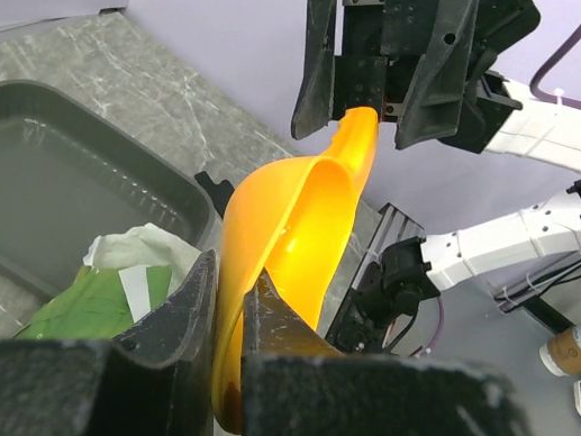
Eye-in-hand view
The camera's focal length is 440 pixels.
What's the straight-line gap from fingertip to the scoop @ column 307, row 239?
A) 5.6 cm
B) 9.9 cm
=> A
